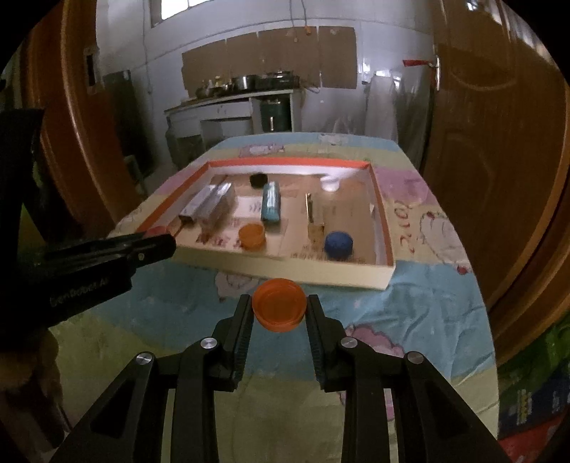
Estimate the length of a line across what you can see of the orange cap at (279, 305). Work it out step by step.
Physical size ≈ 3.1 cm
Opposite edges: (279, 278), (279, 332)
Apparent size = 332 − 278 = 54 px
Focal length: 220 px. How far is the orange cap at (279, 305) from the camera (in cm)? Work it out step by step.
Depth = focal length × physical size ÷ apparent size = 220 × 3.1 ÷ 54 = 12.6 cm
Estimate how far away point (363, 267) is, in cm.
17.0
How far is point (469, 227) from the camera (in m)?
0.499
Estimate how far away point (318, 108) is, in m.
1.739
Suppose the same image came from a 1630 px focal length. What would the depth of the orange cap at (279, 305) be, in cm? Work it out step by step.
Depth = focal length × physical size ÷ apparent size = 1630 × 3.1 ÷ 54 = 93.6 cm
